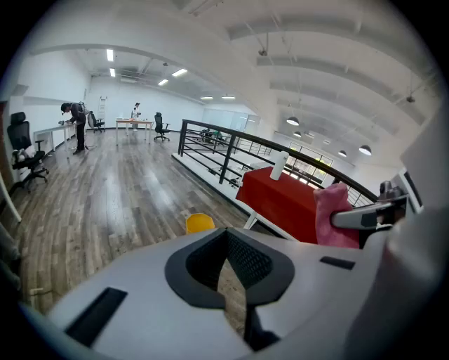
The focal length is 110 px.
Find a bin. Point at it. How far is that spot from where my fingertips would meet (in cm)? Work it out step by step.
Where the fingertips would meet: pixel (231, 225), depth ≈ 11.0 cm
Bin: pixel (200, 223), depth ≈ 86.8 cm
Forward = object depth − fingertip depth = 86.8 − 11.0 = 75.8 cm
Right of the fingertips ≈ -21.9 cm
Down from the fingertips ≈ 35.6 cm
Distance = √(forward² + right² + down²) = √(75.8² + (-21.9)² + 35.6²) = 86.6 cm
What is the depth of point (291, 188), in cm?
64.3
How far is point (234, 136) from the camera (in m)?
1.479
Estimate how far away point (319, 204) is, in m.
0.138
